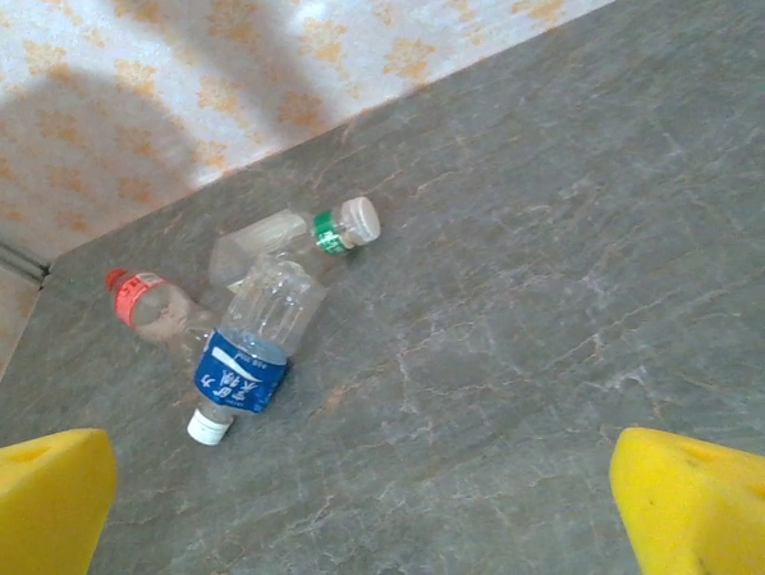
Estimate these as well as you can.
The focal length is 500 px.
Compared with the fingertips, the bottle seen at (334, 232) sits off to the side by 2.3cm to the left.
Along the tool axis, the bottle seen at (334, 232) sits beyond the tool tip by 33.3cm.
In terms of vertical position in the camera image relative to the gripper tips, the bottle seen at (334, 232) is further up.
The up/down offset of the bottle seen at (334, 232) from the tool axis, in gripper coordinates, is 9.3cm down.
